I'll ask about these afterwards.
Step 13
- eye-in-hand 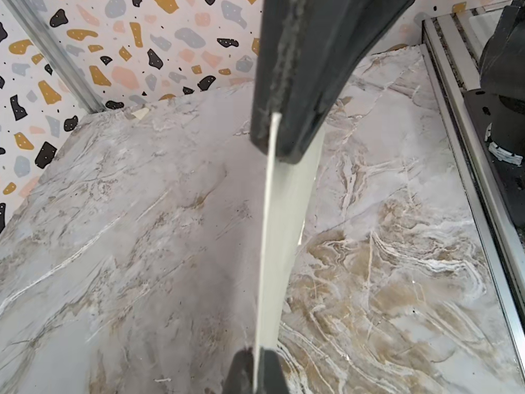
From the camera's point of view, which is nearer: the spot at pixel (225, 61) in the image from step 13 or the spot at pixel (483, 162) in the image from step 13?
The spot at pixel (483, 162) in the image from step 13

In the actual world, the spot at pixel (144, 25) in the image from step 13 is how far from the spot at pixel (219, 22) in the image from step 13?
15.4 centimetres

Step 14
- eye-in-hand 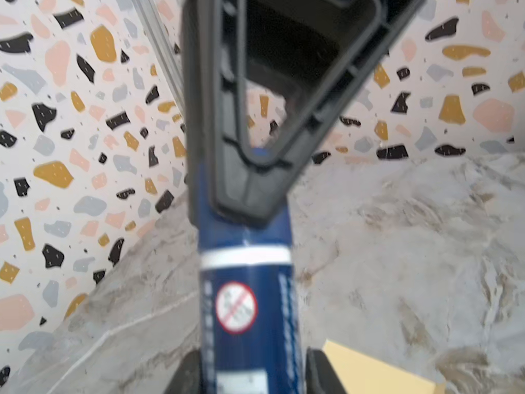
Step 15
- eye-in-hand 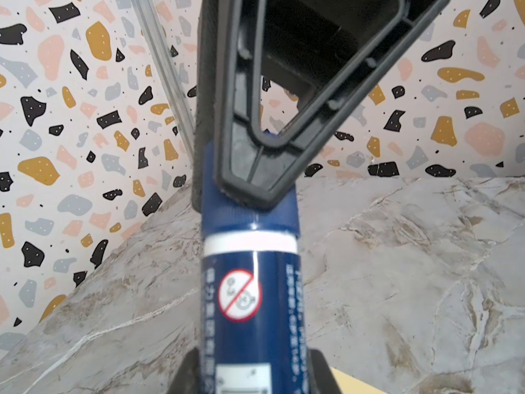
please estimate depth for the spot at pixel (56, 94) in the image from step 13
73.7 centimetres

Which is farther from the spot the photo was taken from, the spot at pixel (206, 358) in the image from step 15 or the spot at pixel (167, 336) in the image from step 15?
The spot at pixel (167, 336) in the image from step 15

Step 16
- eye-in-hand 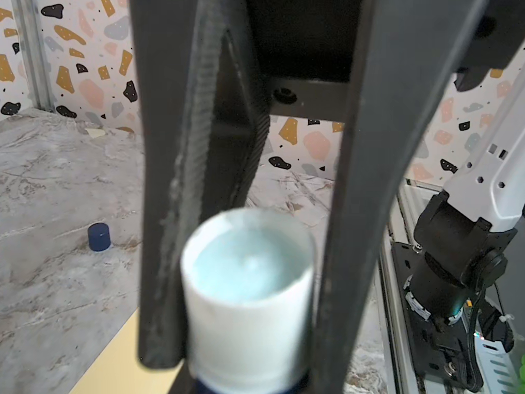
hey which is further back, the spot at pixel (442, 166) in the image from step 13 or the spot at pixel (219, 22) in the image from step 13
The spot at pixel (219, 22) in the image from step 13

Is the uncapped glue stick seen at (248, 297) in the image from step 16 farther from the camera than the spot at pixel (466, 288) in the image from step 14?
No

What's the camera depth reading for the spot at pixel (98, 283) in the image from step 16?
41.1 centimetres

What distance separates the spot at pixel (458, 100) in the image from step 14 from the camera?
58.9 centimetres

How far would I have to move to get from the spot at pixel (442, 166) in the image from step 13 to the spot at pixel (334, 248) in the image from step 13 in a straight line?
16.0 centimetres

